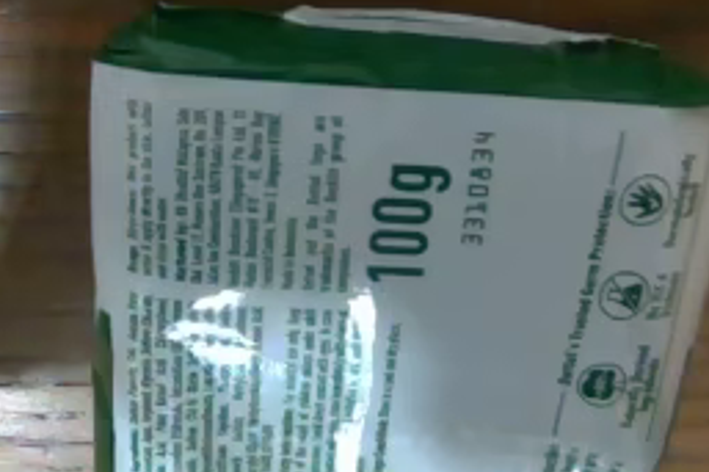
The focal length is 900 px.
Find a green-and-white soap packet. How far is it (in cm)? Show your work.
Position in the image: (387, 401)
Edges: (97, 356), (688, 356)
Size in the image = 688 - 97 = 591 px
Real size ~ 5.3 cm
Depth = focal length * real size / size in the image = 900 * 5.3 / 591 = 8.1 cm
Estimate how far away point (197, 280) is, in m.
0.076
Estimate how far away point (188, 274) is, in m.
0.076
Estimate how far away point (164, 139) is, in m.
0.073
